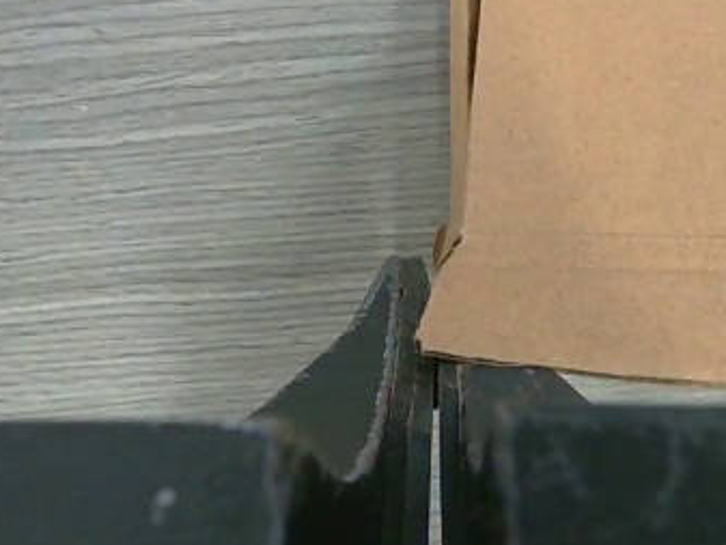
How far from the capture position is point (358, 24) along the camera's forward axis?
19.2 cm

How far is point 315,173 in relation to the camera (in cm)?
19.2

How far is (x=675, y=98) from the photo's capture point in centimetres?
12.9

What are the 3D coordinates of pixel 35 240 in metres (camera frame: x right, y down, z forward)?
(-0.072, -0.008, 0.195)

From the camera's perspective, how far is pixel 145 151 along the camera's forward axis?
0.635 feet

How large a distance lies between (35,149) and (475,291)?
126 mm

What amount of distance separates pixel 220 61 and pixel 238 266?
47mm

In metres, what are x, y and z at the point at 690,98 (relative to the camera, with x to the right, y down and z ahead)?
(0.052, -0.028, 0.129)

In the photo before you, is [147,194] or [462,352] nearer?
[462,352]

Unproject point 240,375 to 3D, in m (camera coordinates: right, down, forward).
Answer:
(-0.026, 0.022, 0.192)

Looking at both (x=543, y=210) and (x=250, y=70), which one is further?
(x=250, y=70)

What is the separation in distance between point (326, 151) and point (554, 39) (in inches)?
2.58

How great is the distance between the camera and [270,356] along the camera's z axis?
0.630 ft

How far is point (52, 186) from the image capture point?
0.194 m

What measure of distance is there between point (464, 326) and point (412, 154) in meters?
0.088

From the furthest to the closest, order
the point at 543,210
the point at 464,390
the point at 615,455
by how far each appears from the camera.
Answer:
the point at 543,210 > the point at 464,390 > the point at 615,455

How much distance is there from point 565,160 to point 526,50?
0.092 feet

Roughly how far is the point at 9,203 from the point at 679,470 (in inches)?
7.36

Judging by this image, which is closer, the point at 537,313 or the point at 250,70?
the point at 537,313

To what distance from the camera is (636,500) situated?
0.106ft

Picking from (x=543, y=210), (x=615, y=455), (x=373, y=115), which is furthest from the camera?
(x=373, y=115)

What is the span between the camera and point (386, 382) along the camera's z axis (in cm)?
9.5

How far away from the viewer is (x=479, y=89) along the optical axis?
137 mm
